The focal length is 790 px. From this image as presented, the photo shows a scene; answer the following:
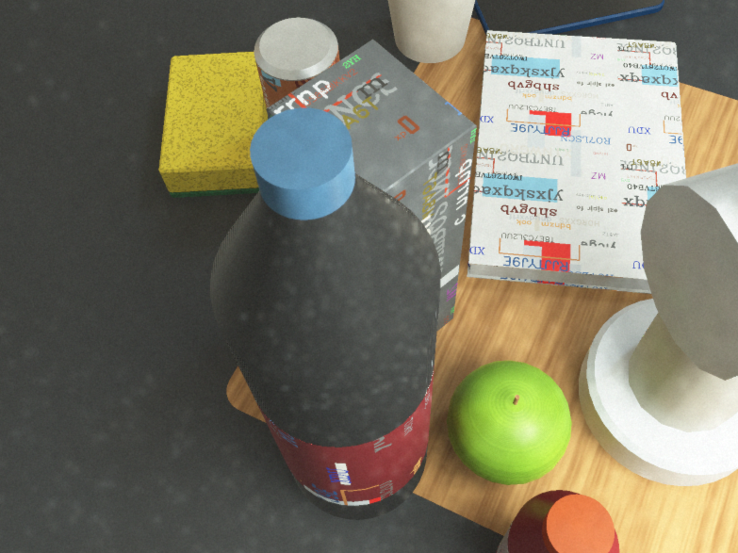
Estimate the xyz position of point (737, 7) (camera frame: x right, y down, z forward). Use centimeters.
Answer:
(31.6, -23.1, 67.5)

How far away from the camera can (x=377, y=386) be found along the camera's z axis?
0.29 m

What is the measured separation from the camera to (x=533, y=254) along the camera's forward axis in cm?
54.3

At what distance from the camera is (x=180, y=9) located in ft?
2.30

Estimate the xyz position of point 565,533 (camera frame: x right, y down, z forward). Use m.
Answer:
(0.088, 0.114, 0.350)

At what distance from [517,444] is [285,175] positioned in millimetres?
267

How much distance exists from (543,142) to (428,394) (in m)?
0.29

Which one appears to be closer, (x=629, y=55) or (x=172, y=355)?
(x=172, y=355)

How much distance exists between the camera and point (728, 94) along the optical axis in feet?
2.06

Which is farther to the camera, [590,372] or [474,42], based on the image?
[474,42]

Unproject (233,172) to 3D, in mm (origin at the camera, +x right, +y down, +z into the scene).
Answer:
(-99, -76, 578)

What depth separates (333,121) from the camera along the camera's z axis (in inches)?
9.24

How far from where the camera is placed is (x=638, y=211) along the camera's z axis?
55.7 cm

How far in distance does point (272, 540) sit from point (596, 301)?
0.878 ft

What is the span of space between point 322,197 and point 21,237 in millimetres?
439

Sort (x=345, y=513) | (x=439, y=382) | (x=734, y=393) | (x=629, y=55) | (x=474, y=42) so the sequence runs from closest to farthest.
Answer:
(x=734, y=393) → (x=345, y=513) → (x=439, y=382) → (x=629, y=55) → (x=474, y=42)

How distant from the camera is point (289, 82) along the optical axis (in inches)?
19.11

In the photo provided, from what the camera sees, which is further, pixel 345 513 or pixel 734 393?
pixel 345 513

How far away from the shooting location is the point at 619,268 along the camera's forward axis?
53.6 centimetres

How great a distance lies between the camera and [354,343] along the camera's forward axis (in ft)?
0.89

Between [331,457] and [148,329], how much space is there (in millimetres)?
238

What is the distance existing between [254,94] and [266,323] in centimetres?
37.3

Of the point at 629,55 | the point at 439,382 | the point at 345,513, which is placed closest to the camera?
the point at 345,513
